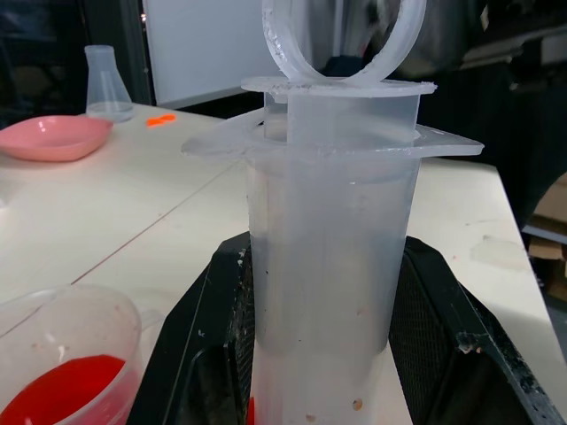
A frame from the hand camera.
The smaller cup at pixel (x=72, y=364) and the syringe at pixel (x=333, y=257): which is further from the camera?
the smaller cup

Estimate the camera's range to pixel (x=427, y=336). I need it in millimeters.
Depth: 65 mm.

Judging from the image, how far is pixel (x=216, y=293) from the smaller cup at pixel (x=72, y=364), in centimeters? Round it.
Straight line: 17 cm.

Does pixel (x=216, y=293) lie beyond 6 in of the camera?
No.

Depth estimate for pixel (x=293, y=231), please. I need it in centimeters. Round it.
It's roughly 7 cm from the lens.

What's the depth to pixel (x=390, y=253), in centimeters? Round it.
I'd say 7 cm.

